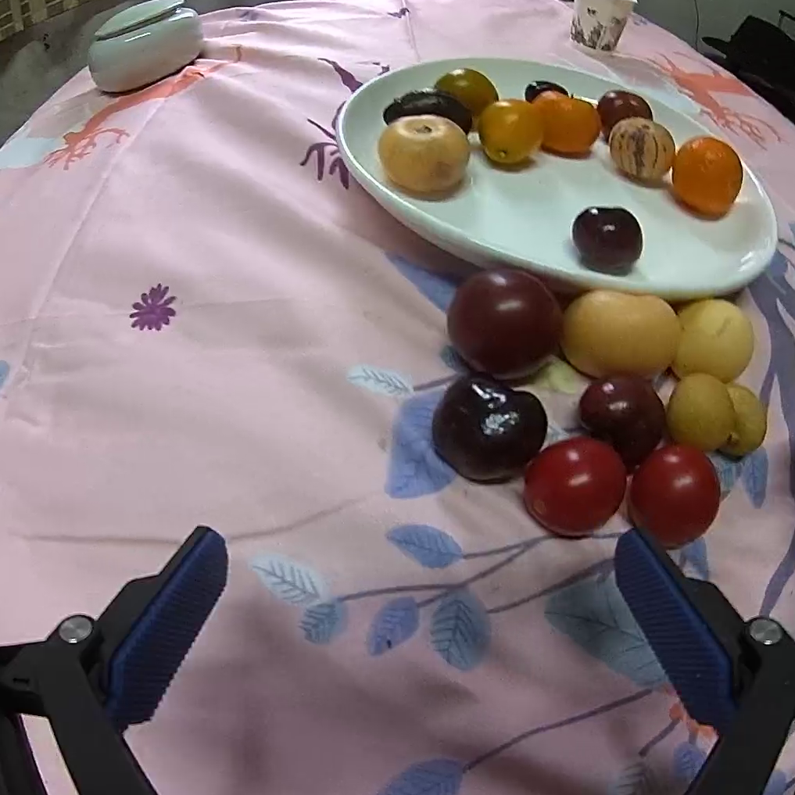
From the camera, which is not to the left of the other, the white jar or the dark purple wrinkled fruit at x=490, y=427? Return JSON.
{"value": "the dark purple wrinkled fruit"}

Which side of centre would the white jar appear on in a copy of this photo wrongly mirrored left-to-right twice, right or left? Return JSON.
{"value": "left"}

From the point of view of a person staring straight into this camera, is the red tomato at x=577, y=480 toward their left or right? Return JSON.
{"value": "left"}

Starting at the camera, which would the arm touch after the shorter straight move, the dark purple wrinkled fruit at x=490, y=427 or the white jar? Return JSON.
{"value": "the dark purple wrinkled fruit"}

